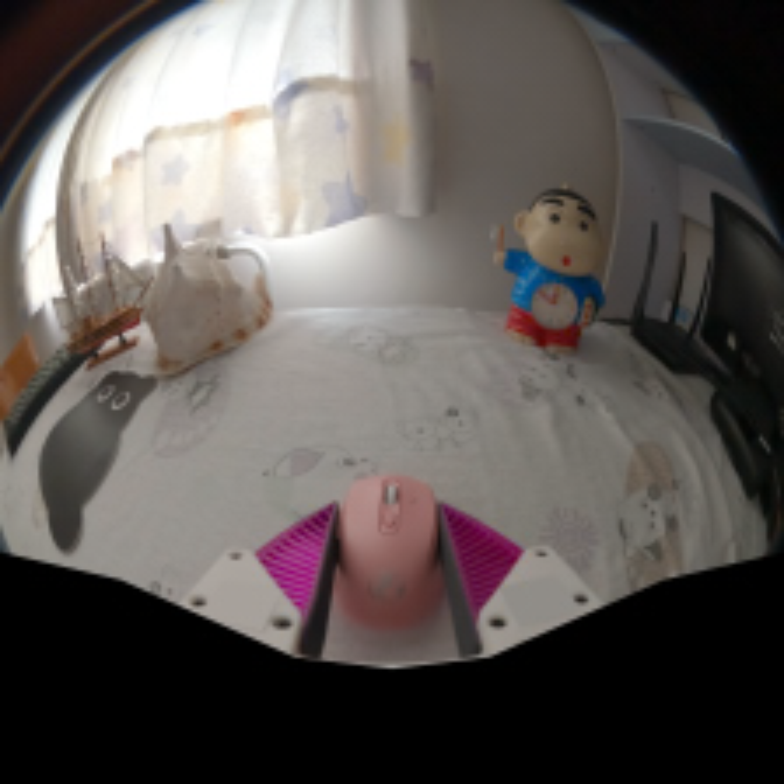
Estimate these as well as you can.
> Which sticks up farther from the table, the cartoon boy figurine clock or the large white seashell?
the cartoon boy figurine clock
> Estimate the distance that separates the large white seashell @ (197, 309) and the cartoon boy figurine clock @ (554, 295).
45 centimetres
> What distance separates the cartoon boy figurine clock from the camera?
34 centimetres
